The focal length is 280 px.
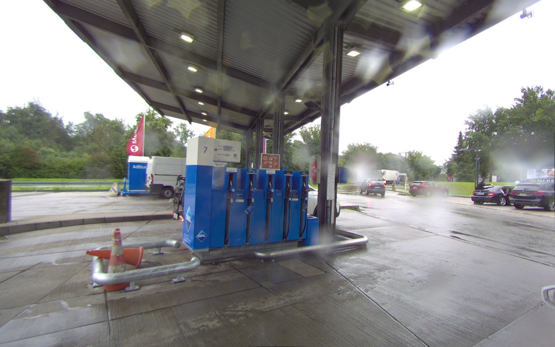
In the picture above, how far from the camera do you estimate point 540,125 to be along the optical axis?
40.1 metres

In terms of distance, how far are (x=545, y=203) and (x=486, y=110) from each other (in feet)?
132

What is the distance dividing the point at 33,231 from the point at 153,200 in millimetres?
7678

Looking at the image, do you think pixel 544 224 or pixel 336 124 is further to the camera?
pixel 544 224

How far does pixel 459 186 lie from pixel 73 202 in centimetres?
4173

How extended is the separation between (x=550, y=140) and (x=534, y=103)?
36.1 ft

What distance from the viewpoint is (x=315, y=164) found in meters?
6.33

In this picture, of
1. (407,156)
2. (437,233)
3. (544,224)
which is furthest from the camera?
(407,156)

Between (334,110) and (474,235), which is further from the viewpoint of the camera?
(474,235)

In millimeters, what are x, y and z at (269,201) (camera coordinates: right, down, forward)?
(-183, 451, 5204)

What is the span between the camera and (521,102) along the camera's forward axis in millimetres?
50237

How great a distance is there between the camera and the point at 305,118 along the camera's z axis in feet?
65.2

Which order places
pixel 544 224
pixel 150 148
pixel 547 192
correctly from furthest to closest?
pixel 150 148 → pixel 547 192 → pixel 544 224

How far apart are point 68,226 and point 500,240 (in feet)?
35.4

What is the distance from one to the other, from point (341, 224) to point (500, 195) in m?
17.6

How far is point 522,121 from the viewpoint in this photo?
41.8 meters

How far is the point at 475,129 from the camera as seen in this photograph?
51.4 meters

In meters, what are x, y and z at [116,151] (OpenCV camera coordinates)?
(-22.37, -3.18, 39.09)

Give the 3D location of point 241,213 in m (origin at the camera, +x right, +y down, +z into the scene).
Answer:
(-0.67, 0.64, 5.04)

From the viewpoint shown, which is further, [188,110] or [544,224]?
[188,110]

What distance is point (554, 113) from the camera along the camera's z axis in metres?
46.2

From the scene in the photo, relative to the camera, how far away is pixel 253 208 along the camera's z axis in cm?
517

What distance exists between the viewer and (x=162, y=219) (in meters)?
8.77
